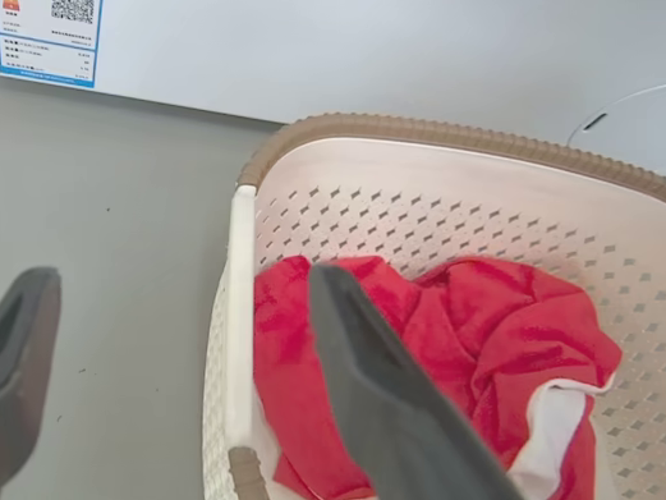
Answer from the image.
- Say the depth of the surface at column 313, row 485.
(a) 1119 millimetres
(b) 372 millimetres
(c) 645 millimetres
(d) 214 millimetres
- b
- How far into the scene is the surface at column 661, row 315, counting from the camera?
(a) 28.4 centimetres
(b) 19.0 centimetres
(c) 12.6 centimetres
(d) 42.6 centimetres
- d
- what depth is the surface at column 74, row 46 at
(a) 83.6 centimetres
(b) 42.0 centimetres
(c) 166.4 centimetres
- b
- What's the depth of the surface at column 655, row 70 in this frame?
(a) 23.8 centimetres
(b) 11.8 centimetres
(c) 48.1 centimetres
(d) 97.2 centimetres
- c
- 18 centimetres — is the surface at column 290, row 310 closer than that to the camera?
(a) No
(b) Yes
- a
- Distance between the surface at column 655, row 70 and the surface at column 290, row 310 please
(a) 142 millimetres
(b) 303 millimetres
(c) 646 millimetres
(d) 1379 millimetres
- b
